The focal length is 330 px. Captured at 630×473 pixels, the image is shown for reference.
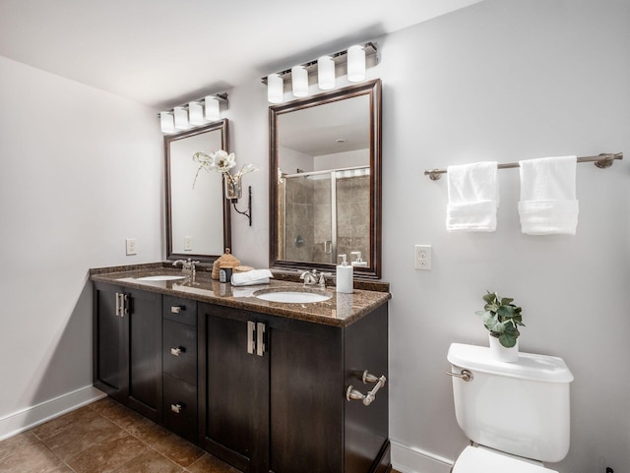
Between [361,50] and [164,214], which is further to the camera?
[164,214]

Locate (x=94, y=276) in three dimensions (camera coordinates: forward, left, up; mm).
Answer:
(2232, 1491, -274)

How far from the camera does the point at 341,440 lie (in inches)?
47.8

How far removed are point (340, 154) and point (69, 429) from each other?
225cm

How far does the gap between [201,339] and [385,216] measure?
1.11 meters

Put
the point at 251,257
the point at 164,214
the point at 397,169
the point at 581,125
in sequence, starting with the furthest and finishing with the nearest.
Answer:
the point at 164,214, the point at 251,257, the point at 397,169, the point at 581,125

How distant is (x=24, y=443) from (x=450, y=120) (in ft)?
9.22

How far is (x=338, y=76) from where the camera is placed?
70.9 inches

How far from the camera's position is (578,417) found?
1.27m

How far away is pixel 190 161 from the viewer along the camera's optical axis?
2.52 m

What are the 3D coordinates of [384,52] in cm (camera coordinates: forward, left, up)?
(167, -35, 93)

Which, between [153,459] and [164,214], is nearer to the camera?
[153,459]

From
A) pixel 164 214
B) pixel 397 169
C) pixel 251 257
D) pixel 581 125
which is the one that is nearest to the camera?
pixel 581 125

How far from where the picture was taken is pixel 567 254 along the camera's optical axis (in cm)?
129

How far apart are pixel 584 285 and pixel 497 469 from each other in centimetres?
75

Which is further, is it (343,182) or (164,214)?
(164,214)

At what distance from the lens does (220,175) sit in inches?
92.3

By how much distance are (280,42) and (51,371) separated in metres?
2.42

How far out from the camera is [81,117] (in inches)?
86.9

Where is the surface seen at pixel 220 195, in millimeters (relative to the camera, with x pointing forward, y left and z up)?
(2328, 672, 292)

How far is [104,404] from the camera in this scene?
223cm

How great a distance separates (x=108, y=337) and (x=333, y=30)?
2300 mm

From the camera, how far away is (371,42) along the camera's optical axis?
1.64m
